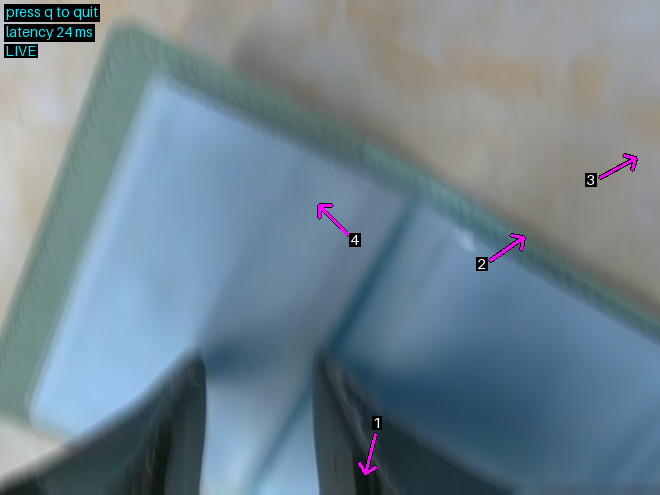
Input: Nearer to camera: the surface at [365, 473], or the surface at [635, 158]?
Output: surface at [365, 473]
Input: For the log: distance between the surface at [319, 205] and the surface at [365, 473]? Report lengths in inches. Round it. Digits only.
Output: 3
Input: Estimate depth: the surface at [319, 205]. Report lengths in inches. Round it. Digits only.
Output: 6
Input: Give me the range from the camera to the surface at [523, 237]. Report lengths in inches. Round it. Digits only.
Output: 5
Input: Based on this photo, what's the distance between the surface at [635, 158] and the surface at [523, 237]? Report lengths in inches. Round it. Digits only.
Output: 1
